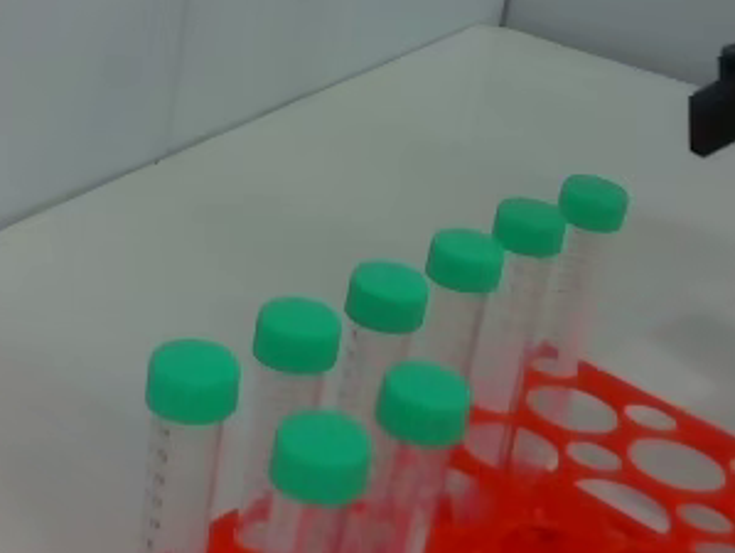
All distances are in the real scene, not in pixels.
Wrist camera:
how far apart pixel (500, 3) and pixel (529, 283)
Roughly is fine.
Looks like 64 cm.

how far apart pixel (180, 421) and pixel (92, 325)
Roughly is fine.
Looks like 21 cm.

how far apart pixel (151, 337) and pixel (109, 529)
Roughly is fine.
Looks like 12 cm.

